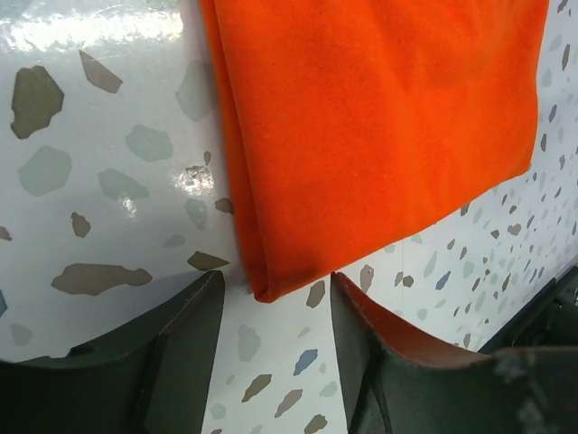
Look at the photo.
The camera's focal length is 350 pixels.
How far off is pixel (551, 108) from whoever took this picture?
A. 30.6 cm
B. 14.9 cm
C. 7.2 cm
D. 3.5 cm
A
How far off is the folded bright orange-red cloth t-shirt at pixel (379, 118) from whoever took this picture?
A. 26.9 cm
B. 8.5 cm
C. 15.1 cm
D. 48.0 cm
C
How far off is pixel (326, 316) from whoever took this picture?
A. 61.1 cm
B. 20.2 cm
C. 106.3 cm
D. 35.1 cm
B
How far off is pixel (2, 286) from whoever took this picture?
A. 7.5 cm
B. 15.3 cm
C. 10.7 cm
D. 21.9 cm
C
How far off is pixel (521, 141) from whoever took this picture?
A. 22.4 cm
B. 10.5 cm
A
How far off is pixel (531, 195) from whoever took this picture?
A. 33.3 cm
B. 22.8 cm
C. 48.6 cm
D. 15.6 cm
A
